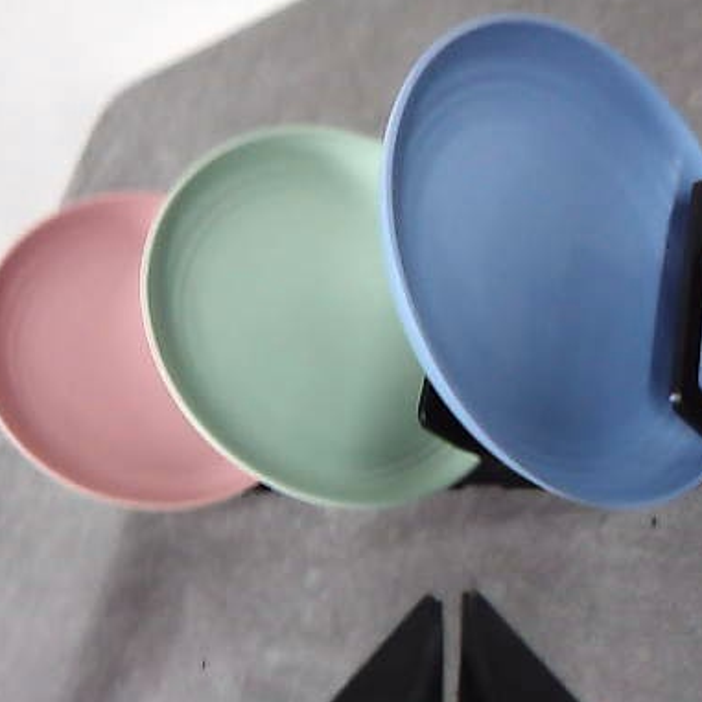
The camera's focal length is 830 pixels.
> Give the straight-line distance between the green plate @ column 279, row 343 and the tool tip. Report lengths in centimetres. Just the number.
30.9
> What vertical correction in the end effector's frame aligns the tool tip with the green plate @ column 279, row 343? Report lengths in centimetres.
down 4.0
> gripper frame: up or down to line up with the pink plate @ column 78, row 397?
down
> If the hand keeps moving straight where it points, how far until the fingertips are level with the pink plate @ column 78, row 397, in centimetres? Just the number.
35.8
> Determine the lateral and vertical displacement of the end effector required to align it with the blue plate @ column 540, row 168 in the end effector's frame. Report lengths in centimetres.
right 3.8 and up 4.6
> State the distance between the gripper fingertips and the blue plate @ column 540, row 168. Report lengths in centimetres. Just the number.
25.9
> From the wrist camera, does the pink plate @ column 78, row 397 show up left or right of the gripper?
left
